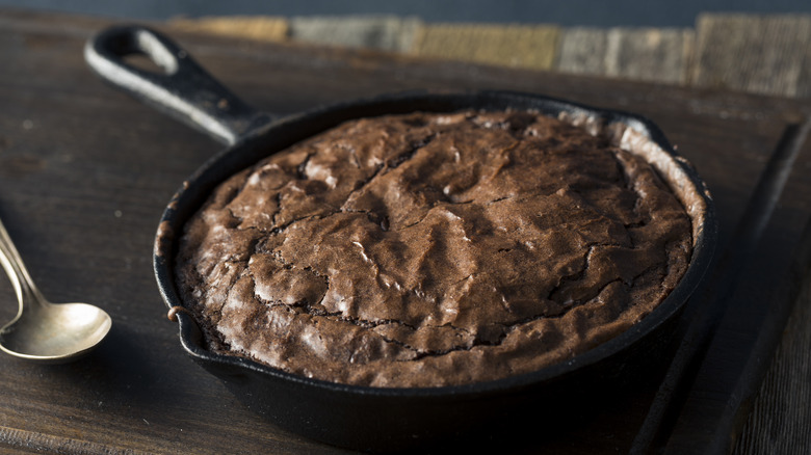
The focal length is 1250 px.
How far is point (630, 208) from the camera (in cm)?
49.1
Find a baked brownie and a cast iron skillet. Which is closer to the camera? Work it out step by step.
Baked brownie: pixel (434, 251), depth ≈ 46.2 cm
Cast iron skillet: pixel (350, 400), depth ≈ 41.9 cm
Comparison: 41.9 < 46.2
Closer: cast iron skillet
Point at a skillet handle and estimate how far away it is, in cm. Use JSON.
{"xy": [174, 83], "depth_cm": 59.3}
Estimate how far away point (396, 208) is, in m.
0.492
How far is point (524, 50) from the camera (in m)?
0.770
